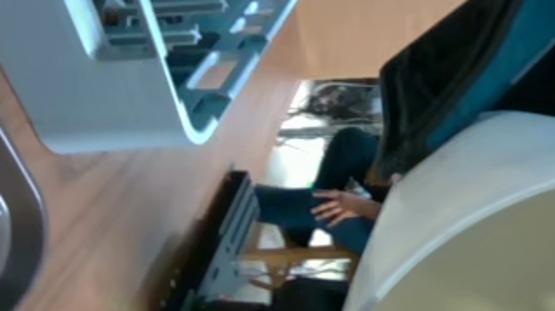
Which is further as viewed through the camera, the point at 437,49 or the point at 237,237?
the point at 237,237

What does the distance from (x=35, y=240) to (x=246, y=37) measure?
225mm

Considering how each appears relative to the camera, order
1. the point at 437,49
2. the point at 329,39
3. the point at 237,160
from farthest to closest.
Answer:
the point at 329,39, the point at 237,160, the point at 437,49

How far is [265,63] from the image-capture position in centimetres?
77.1

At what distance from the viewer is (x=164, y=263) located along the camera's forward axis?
525 millimetres

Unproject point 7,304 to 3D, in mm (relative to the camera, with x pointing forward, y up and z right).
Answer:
(346, -85, -151)

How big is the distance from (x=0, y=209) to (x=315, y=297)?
23.5 centimetres

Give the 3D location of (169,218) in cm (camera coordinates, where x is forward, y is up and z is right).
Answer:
(53.5, -5.7, -9.5)

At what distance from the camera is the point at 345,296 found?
466 mm

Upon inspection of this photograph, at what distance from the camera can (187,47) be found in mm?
475

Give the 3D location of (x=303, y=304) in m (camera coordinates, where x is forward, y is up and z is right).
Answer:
(0.460, -0.121, 0.022)

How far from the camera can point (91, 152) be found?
431mm

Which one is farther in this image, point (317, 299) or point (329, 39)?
point (329, 39)

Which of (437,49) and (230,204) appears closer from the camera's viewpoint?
(437,49)

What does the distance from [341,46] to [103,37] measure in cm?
62.8

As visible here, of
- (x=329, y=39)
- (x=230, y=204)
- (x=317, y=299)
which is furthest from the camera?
(x=329, y=39)

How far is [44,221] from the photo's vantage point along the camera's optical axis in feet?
1.213

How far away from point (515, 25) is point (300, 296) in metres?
0.371

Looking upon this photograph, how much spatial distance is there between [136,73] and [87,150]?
84 millimetres

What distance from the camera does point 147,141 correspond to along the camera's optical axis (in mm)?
371

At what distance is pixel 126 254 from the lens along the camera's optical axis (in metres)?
0.470

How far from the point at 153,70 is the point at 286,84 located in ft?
1.762

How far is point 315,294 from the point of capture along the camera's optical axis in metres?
0.464
